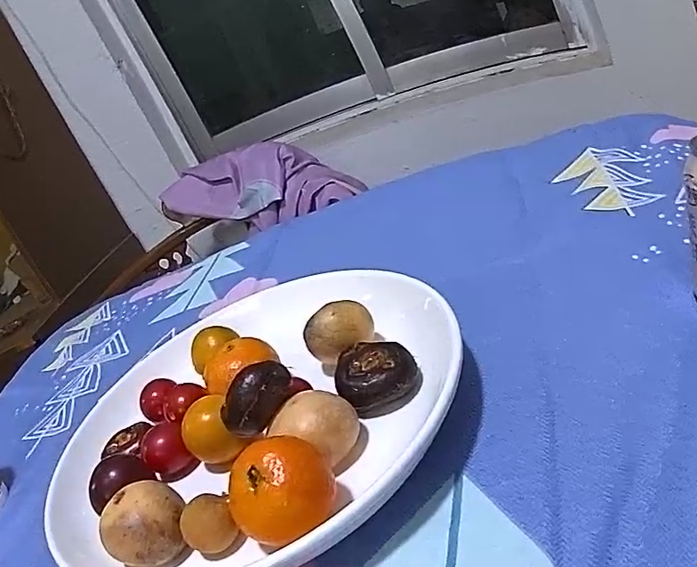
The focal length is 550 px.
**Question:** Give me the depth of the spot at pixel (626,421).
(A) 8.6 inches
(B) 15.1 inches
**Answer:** A

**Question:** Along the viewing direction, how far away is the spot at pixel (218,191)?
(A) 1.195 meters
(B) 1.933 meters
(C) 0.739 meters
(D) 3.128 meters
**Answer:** A

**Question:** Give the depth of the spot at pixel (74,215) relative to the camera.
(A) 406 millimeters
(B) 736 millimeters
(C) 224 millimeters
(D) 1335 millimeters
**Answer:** D

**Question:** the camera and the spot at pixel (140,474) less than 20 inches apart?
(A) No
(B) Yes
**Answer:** B

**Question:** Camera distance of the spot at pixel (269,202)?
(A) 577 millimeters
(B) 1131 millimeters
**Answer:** B

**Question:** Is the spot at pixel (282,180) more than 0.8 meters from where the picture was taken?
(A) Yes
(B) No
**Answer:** A

